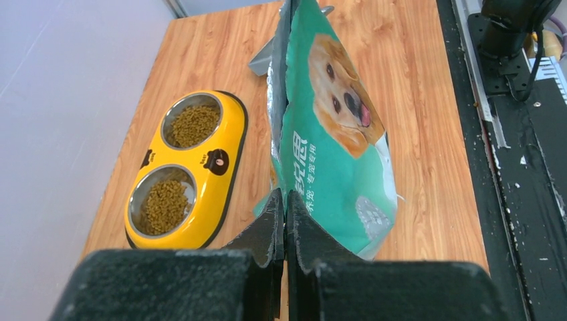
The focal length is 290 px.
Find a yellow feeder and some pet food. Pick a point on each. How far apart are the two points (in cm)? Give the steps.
Yellow feeder: at (201, 165), depth ≈ 52.6 cm
Pet food: at (194, 125), depth ≈ 60.5 cm
Gap across the image ≈ 9.2 cm
Depth gap = 60.5 − 52.6 = 7.9 cm
Total distance = √(gap across the image² + depth gap²) = √(9.2² + 7.9²) = 12.1 cm
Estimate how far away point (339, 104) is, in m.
0.240
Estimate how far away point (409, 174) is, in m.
0.473
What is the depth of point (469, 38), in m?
0.558
